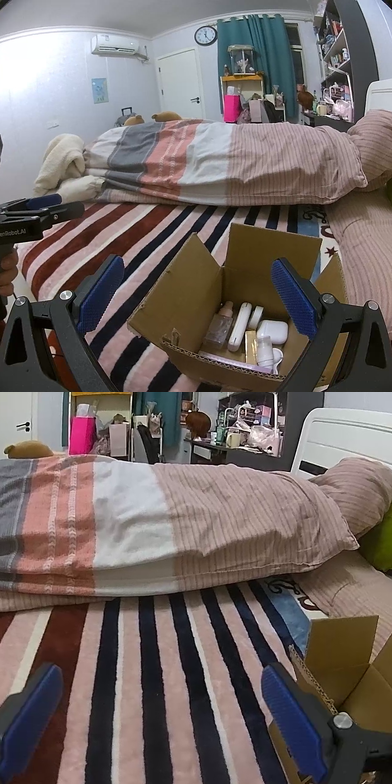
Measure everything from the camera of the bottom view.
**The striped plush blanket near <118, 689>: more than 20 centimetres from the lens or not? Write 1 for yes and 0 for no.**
1

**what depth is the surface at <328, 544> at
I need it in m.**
0.56 metres

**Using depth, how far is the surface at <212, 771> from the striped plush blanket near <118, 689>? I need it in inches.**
7 inches

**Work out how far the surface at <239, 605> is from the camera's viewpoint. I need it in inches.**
24 inches

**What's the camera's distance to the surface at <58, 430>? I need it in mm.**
2282 millimetres

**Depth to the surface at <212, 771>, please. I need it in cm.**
28 centimetres

